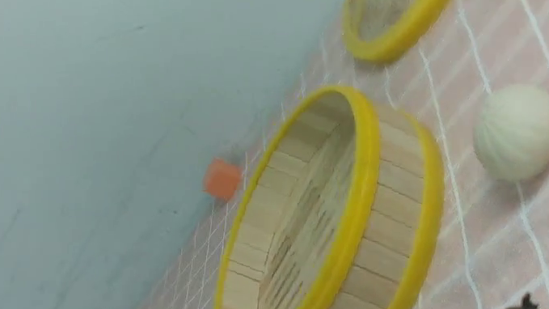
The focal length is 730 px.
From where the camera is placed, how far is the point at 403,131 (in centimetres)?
50.4

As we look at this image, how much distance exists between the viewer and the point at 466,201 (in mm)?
455

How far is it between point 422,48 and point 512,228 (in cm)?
22.2

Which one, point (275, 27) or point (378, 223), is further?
point (275, 27)

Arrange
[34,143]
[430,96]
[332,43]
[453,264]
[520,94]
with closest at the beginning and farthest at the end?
1. [520,94]
2. [453,264]
3. [430,96]
4. [332,43]
5. [34,143]

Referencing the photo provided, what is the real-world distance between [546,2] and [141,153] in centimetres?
57.6

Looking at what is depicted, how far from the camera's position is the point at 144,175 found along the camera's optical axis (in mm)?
934

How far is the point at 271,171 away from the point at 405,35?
162 millimetres

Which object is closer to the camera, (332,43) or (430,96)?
(430,96)

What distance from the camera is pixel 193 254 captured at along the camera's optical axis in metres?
0.93

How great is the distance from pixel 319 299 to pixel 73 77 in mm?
500

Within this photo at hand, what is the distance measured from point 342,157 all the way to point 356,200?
0.14 m

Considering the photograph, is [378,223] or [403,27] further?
[403,27]

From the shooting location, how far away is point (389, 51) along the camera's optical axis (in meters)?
0.62

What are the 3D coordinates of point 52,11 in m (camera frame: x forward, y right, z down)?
(0.800, -0.234, -0.150)

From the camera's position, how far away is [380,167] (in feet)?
1.54

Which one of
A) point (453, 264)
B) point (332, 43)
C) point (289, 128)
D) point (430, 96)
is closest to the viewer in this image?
point (453, 264)

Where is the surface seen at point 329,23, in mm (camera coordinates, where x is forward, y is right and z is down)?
(822, 62, -146)

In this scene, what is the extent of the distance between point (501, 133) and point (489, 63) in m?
0.11

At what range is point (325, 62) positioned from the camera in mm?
786

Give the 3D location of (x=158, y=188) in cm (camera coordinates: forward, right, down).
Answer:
(94.8, -14.9, 4.4)

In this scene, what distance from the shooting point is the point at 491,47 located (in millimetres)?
492

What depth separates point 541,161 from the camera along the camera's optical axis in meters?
0.39
